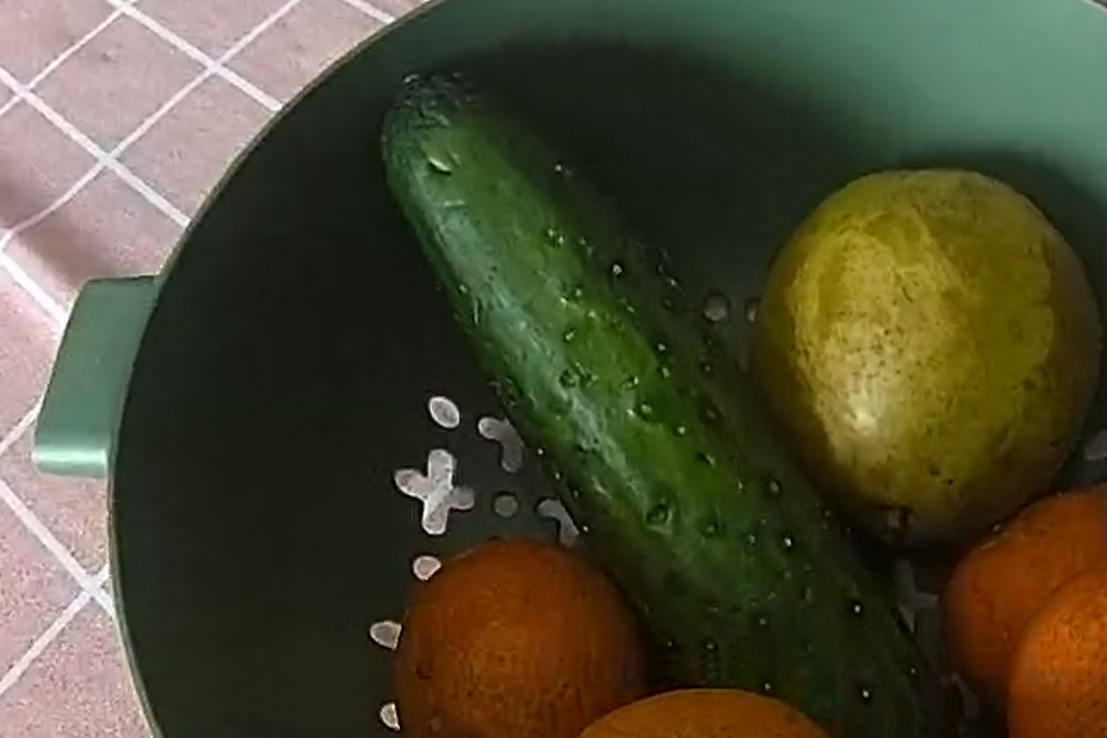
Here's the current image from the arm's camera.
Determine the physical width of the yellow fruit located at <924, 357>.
6.0cm

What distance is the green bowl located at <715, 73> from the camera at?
23.5cm

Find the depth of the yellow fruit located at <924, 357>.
20.3cm

